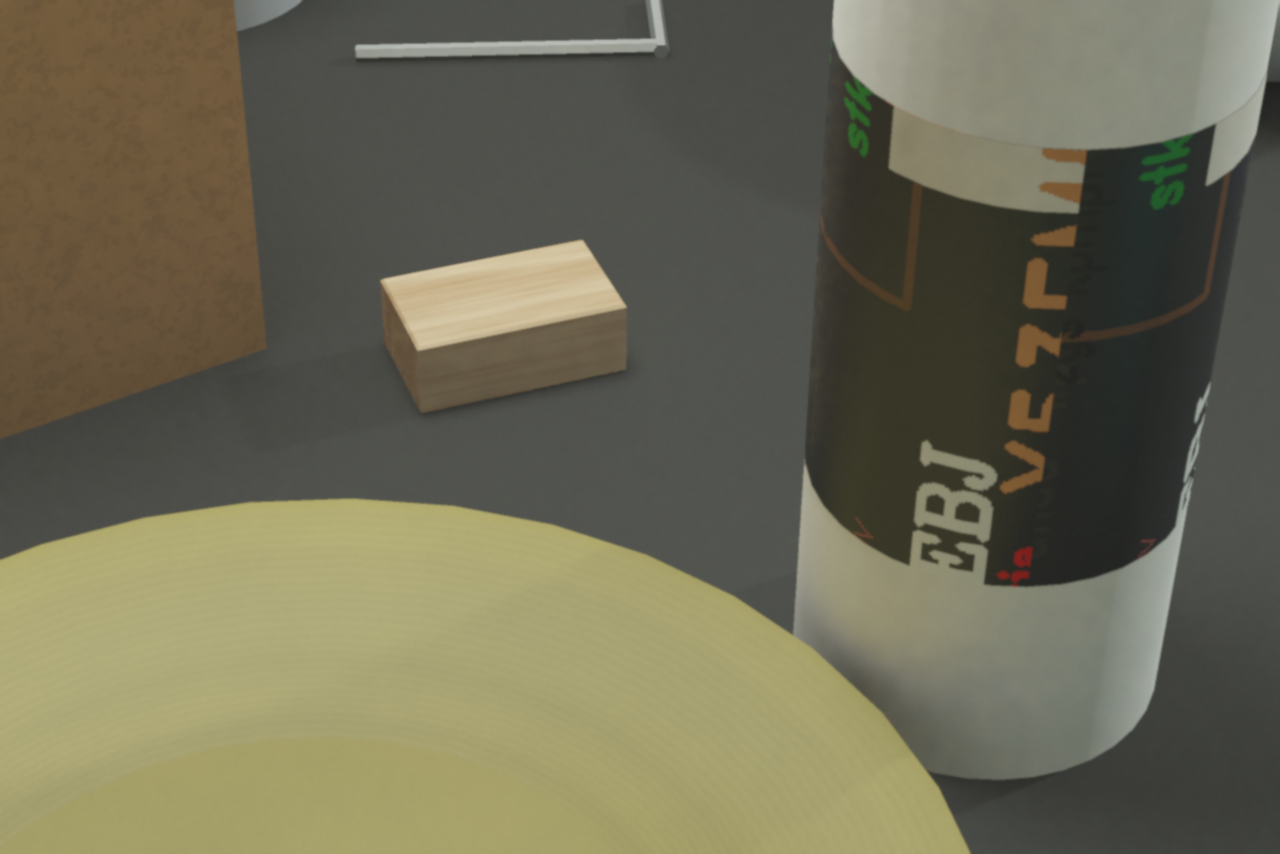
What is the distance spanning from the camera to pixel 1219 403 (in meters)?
0.48

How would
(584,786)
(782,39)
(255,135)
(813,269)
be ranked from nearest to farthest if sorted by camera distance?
(584,786)
(813,269)
(255,135)
(782,39)

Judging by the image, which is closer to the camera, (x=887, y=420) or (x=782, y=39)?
(x=887, y=420)

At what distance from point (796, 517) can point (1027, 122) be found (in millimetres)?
136

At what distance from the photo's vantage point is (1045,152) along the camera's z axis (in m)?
0.33

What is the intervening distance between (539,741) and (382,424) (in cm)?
9.5

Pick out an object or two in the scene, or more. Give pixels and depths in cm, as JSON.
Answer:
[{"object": "block", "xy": [503, 325], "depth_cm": 47.2}]

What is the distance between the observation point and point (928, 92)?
33.5 centimetres

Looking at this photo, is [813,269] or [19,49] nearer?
[19,49]

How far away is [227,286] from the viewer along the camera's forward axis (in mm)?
479

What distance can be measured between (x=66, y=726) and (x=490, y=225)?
16.7 cm

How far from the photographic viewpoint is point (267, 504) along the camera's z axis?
0.43 m

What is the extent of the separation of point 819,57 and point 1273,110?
10.2cm

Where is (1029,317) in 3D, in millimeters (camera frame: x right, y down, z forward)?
(53, -15, 348)

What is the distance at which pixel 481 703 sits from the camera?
0.40m

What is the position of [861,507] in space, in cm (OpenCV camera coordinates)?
(3.3, 1.2, 38.2)

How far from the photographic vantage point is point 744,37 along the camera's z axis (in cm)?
59.2

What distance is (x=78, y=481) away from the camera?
0.46 m
